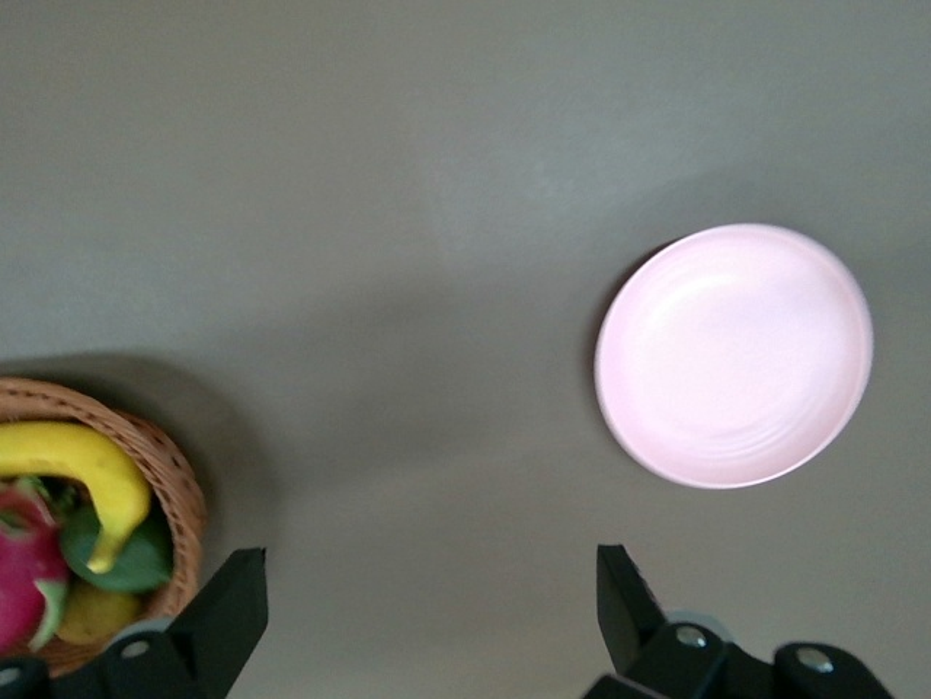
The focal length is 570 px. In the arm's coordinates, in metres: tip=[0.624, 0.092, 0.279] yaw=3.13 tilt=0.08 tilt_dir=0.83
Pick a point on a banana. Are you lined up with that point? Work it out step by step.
Banana: pixel (37, 447)
Spot straight below the gripper: (471, 363)
Error right in the picture ≈ -0.321 m
Error up in the picture ≈ -0.051 m
Picture right, in the arm's axes = (cos(yaw), sin(yaw)) = (cos(3.13), sin(3.13)) = (-1.000, 0.012)
Picture up, in the arm's axes = (-sin(yaw), cos(yaw)) = (-0.012, -1.000)
Move = error right · picture right + error up · picture up = -0.321 · (-1.000, 0.012) + (-0.051) · (-0.012, -1.000) = (0.322, 0.047) m
Target = tip + move = (0.624, 0.092) + (0.322, 0.047) = (0.946, 0.139) m
Length of the move = √(0.322² + 0.047²) = 0.325 m
Lined up (within 0.02 m)? 0.325 ≥ 0.02, so no
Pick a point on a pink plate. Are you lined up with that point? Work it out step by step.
Pink plate: pixel (735, 350)
Spot straight below the gripper: (471, 363)
Error right in the picture ≈ 0.202 m
Error up in the picture ≈ 0.011 m
Picture right, in the arm's axes = (cos(yaw), sin(yaw)) = (cos(3.13), sin(3.13)) = (-1.000, 0.012)
Picture up, in the arm's axes = (-sin(yaw), cos(yaw)) = (-0.012, -1.000)
Move = error right · picture right + error up · picture up = 0.202 · (-1.000, 0.012) + 0.011 · (-0.012, -1.000) = (-0.202, -0.009) m
Target = tip + move = (0.624, 0.092) + (-0.202, -0.009) = (0.422, 0.083) m
Length of the move = √((-0.202)² + (-0.009)²) = 0.202 m
Lined up (within 0.02 m)? 0.202 ≥ 0.02, so no
